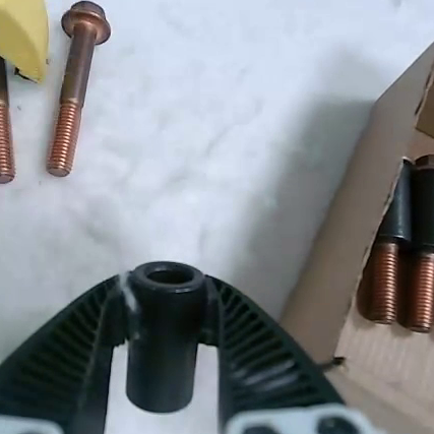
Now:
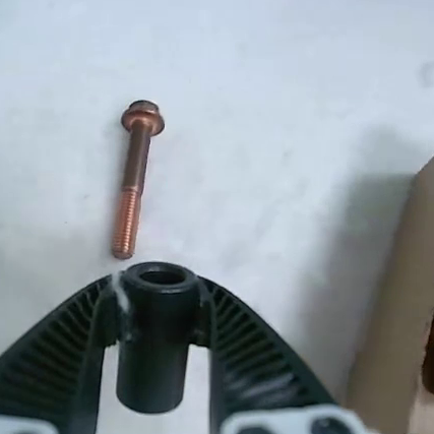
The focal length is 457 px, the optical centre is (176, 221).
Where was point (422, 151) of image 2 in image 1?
[384, 76]
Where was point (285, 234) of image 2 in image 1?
[236, 157]
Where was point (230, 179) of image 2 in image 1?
[181, 96]
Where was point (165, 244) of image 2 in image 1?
[107, 164]
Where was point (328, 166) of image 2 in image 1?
[287, 86]
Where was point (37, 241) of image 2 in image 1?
out of view
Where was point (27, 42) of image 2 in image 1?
out of view
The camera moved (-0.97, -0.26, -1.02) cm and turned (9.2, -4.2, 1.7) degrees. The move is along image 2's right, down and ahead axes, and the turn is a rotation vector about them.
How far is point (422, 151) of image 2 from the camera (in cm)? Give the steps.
Same point in image 1: (384, 76)
Lens distortion: small
With the camera's turn undone = (384, 76) rotated by (-9.2, 4.2, -1.7) degrees = (414, 143)
Shift in x = 414 - 422 = -8 px, too small to triangulate
Depth ≈ 25.2 cm
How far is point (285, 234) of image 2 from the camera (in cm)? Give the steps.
Same point in image 1: (236, 157)
Lens distortion: small
With the camera's turn undone = (236, 157) rotated by (-9.2, 4.2, -1.7) degrees = (269, 228)
Shift in x = 269 - 285 = -16 px
Pixels from centre = 269 - 176 = 93 px
Depth = (focal length · move right - pixels from centre · move ahead) / shift = (457 · (-0.97) - 93 · (-1.02)) / (-16) = (-443.29 - (-94.86)) / (-16) = -348.43 / (-16) = 21.8 cm
